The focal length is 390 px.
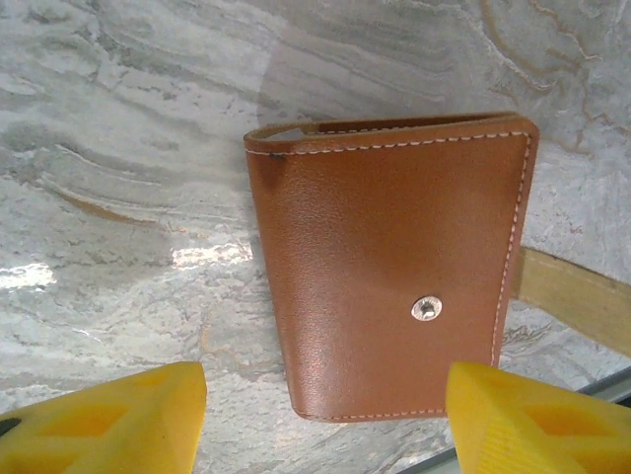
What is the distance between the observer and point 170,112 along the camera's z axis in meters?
0.10

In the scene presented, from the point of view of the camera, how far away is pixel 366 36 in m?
0.11

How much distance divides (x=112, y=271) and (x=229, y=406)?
0.237ft

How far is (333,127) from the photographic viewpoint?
0.11 meters

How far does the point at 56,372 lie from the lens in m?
0.11

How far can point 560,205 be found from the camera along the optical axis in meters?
0.19

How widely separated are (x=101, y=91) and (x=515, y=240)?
0.11 meters

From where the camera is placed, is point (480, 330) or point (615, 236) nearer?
point (480, 330)

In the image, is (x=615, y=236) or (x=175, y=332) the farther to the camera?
(x=615, y=236)

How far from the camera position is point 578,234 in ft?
0.67

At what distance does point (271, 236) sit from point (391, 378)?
66 mm

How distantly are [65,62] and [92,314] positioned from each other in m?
0.07

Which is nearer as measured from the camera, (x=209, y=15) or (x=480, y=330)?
(x=209, y=15)

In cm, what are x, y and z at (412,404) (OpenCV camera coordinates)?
(3.3, 6.0, 13.8)

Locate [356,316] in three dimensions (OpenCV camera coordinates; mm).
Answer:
(11, 24, 118)

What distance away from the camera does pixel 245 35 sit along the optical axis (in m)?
0.10

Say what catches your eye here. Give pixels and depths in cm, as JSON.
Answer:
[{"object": "stud", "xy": [426, 308], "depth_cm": 11.7}]

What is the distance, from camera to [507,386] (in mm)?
75
